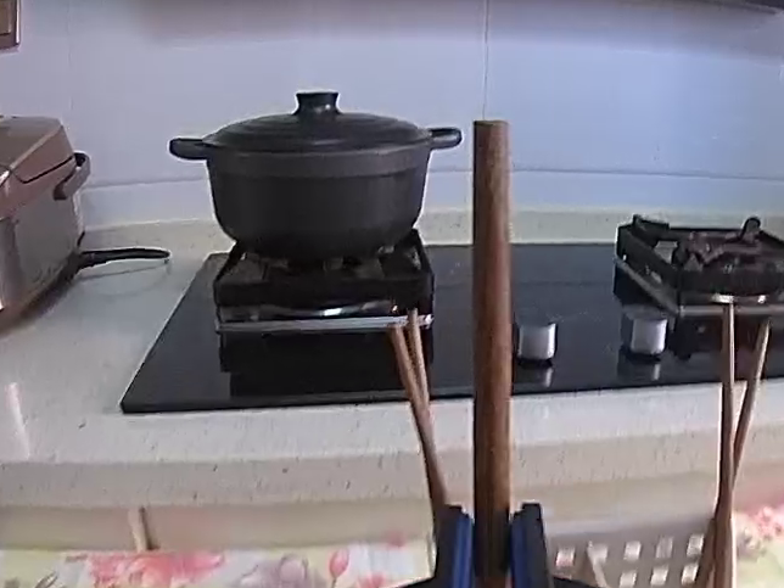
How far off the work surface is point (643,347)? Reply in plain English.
It's 11.5 centimeters up.
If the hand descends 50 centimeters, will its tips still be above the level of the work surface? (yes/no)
no
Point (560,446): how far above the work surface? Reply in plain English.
Its height is 9.1 centimeters.
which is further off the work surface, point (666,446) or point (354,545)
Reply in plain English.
It's point (666,446).
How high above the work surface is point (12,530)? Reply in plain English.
Its height is 2.2 centimeters.
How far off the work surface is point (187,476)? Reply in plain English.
It's 8.2 centimeters up.
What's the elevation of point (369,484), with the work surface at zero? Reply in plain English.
Its height is 7.1 centimeters.
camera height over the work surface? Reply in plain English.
The camera is at 36.1 centimeters.
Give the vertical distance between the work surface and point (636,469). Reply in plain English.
It's 6.6 centimeters up.
